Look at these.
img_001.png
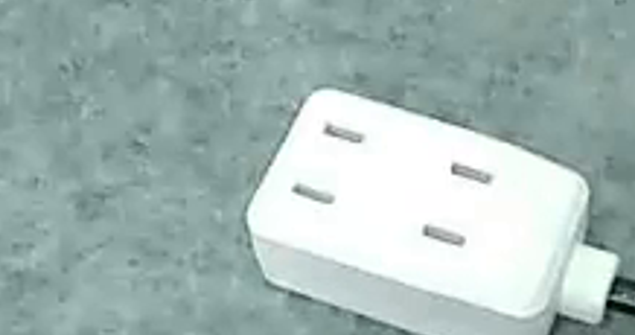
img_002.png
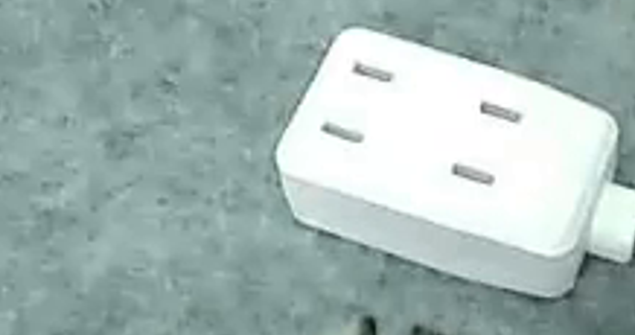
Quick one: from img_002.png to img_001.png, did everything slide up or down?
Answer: down
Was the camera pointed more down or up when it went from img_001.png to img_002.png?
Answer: down
